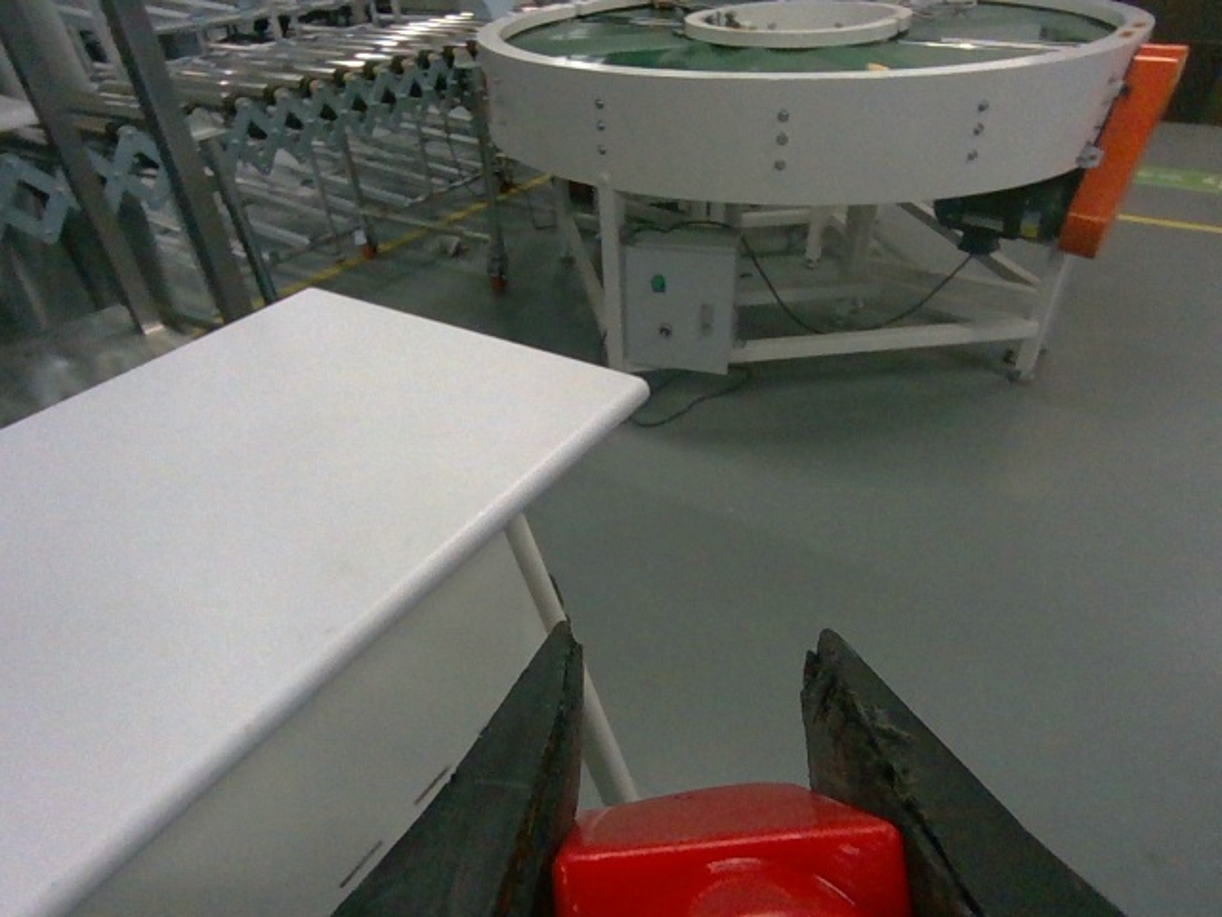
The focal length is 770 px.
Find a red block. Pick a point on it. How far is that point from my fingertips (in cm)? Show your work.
Where the fingertips would meet: at (691, 650), depth ≈ 10.1 cm
Red block: at (753, 849), depth ≈ 6.9 cm
Forward = object depth − fingertip depth = 6.9 − 10.1 = -3.2 cm
Right of the fingertips ≈ 0.3 cm
Down from the fingertips ≈ 1.1 cm
Distance = √(forward² + right² + down²) = √((-3.2)² + 0.3² + 1.1²) = 3.4 cm
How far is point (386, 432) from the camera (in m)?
0.669
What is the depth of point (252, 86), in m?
1.891
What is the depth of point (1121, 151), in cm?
168.4
